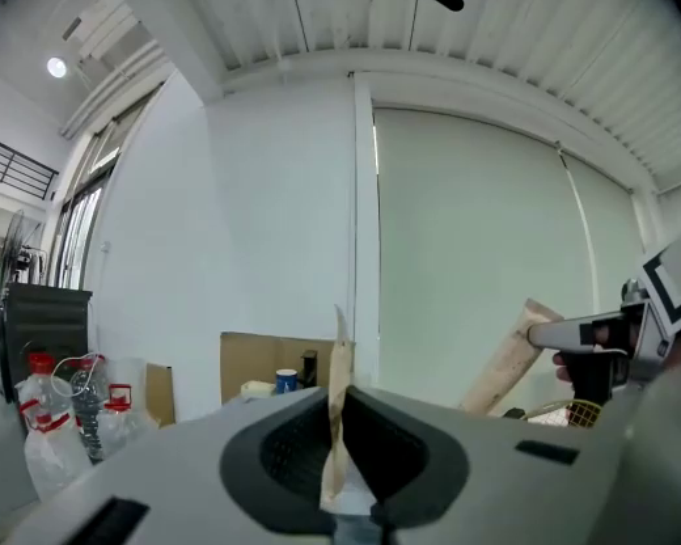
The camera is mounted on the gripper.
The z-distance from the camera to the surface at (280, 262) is 86.5 cm.
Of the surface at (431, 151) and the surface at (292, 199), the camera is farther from the surface at (431, 151).
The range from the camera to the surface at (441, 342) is 89.9 cm.
